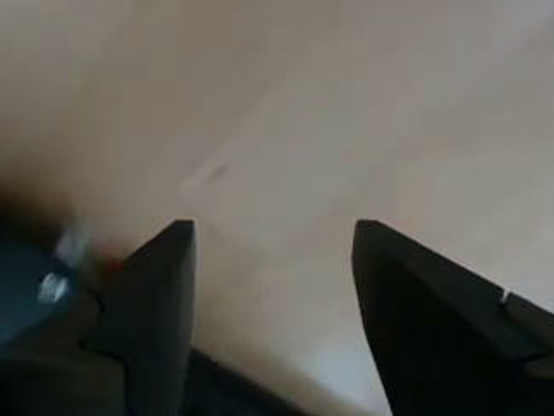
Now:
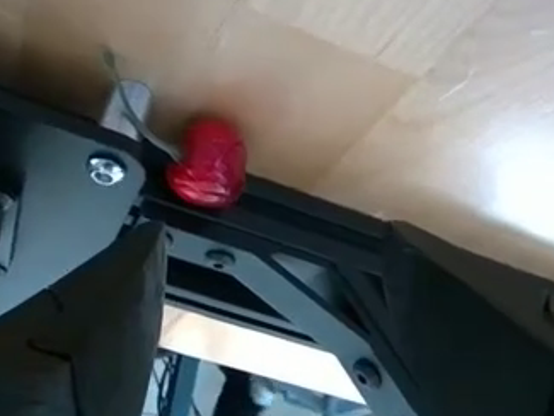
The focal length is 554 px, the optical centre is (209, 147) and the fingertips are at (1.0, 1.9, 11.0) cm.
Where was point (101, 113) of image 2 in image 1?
[54, 246]
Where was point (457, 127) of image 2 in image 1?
[285, 299]
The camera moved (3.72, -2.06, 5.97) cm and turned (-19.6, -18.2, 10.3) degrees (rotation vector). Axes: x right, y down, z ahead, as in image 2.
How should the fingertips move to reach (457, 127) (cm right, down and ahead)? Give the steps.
In image 1: (285, 299)
Lens distortion: small
Without the rotation = (285, 299) rotated by (19.6, 18.2, -10.3) degrees = (486, 77)
Parallax in y = 77 − 127 = -50 px
Pixels from centre = 77 − 147 = -70 px
Depth = (focal length × move down − pixels from centre × move ahead) / parallax = (554 × (-2.06) − (-70) × 5.97) / (-50) = (-1141.24 − (-417.9)) / (-50) = -723.34 / (-50) = 14.5 cm
Right of the camera = (x − centre x) × depth / focal length = (457 − 209) × 14.5 / 554 = 6.5 cm
Down from the camera = (y − centre y) × depth / focal length = (127 − 147) × 14.5 / 554 = -0.5 cm
Offset = (right, down, depth) − fingertips = (6.5, -0.5, 14.5) − (1.0, 1.9, 11.0) = (5.5, -2.4, 3.5) cm
Between the fingers? no
